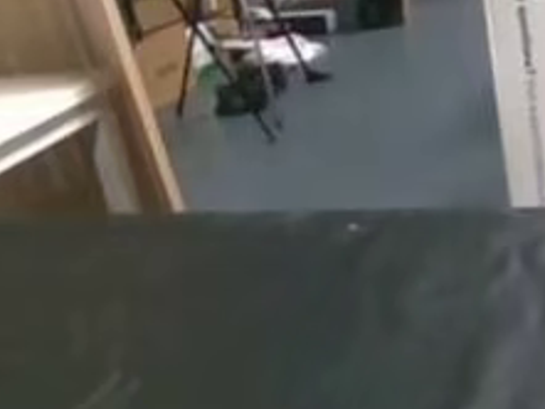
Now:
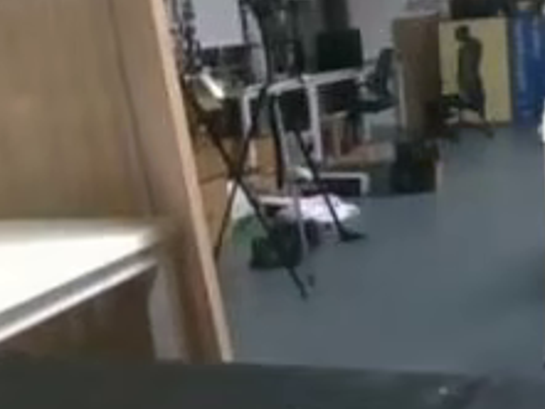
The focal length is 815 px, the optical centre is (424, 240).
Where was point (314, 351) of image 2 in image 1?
[284, 195]
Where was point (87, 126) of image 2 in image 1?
out of view
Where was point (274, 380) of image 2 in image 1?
[194, 227]
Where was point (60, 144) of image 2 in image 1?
out of view
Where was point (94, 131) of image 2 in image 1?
out of view
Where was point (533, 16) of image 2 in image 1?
out of view
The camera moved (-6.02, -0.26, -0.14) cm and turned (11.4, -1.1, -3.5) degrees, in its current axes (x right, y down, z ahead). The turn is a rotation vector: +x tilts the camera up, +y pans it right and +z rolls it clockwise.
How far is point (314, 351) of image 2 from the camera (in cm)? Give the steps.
Match in image 1: (284, 195)
Lens distortion: small
Without the rotation = (284, 195) rotated by (-11.4, 1.1, 3.5) degrees = (297, 350)
Disparity in x = 297 - 314 = -17 px
Pixels from centre = 297 - 424 = -127 px
Depth = (focal length * move right - pixels from centre * move ahead) / disparity = (815 * (-6.02) - (-127) * (-0.14)) / (-17) = (-4906.3 - 17.78) / (-17) = -4924.08 / (-17) = 289.7 cm
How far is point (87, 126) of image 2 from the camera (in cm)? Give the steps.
Match in image 1: out of view, so can't triangulate
Depth by eye: about 165.0 cm
